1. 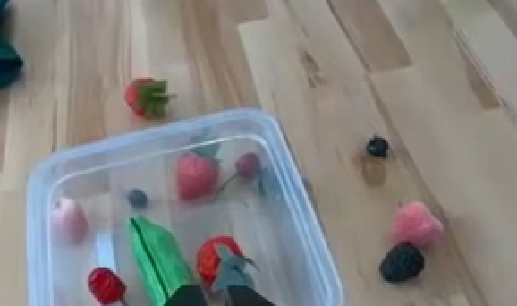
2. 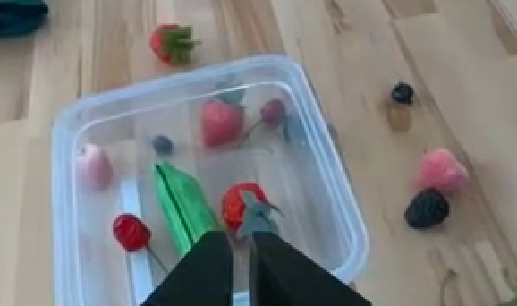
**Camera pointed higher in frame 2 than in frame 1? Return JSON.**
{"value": "no"}

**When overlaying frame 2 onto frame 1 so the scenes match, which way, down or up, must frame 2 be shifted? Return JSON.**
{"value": "down"}

